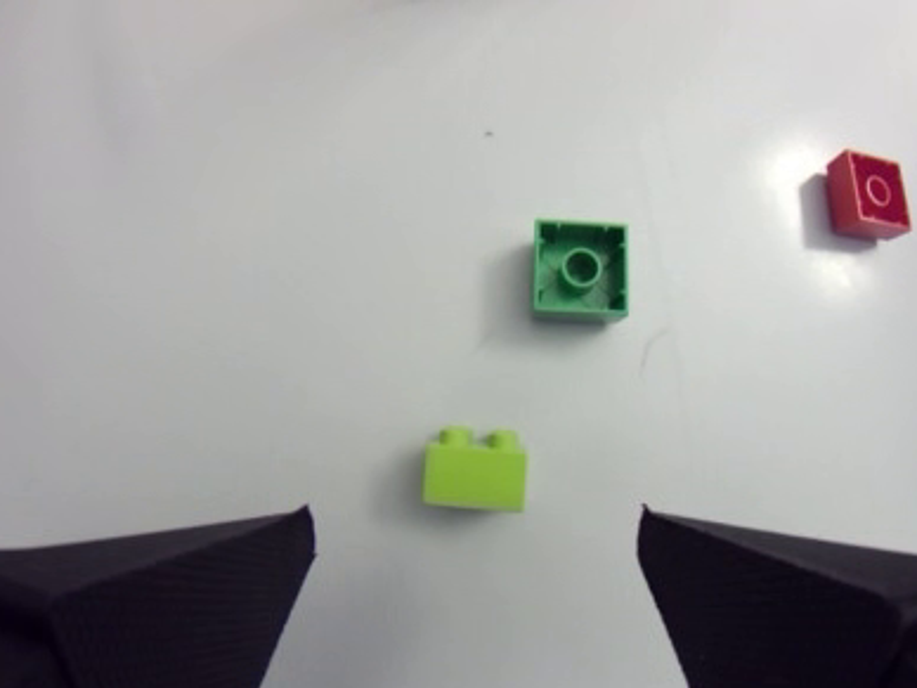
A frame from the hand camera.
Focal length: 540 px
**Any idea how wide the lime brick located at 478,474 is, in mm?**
around 21 mm

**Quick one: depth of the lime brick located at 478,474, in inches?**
around 6.4 in

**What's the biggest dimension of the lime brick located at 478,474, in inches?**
around 1.2 in

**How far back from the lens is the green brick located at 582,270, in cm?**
around 18.1 cm

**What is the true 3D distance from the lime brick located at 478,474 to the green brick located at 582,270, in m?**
around 0.078 m

